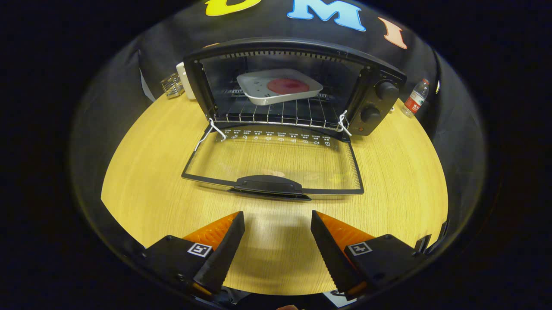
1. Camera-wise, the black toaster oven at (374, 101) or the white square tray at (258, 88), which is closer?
Looking at the black toaster oven at (374, 101) and the white square tray at (258, 88), the camera sits closer to the black toaster oven.
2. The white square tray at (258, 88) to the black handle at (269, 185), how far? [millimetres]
The Euclidean distance from the white square tray at (258, 88) to the black handle at (269, 185) measures 210 mm.
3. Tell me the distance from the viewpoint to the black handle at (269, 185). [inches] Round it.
The distance from the camera to the black handle at (269, 185) is 6 in.
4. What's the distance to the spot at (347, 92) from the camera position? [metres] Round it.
From where the picture was taken, the spot at (347, 92) is about 0.20 m away.
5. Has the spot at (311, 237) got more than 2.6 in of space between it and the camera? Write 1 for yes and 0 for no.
1
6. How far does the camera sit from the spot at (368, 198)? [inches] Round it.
Relative to the camera, the spot at (368, 198) sits at a depth of 8 in.
